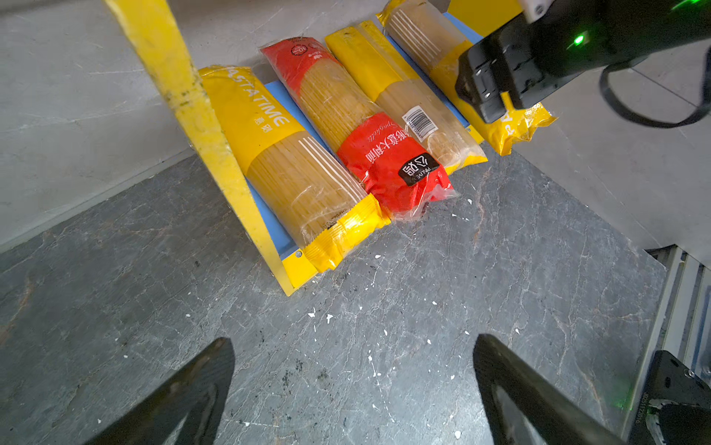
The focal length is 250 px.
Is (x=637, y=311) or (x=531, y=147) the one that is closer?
(x=637, y=311)

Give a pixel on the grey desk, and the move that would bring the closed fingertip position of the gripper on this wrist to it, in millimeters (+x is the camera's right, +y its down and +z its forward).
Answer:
(385, 308), offset (44, 80, 265)

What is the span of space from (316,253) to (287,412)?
0.687ft

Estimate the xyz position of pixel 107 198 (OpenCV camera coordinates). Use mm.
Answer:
(-381, -17, 381)

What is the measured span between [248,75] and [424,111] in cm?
21.5

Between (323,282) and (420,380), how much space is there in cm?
17.5

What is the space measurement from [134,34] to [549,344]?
506 millimetres

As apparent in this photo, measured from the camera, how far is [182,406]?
6.9 centimetres

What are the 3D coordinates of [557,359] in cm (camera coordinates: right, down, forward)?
(28.8, 19.8, 35.6)

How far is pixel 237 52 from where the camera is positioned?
412 mm

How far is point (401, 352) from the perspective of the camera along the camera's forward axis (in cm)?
33.5

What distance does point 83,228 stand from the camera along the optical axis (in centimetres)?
35.8

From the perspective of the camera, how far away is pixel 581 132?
48.7 cm

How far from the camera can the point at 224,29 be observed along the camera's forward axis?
1.243 feet

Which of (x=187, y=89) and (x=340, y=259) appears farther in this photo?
(x=340, y=259)

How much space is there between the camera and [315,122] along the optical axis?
285 millimetres

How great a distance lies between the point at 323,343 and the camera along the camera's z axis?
32.9 cm

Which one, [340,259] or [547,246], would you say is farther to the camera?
[547,246]
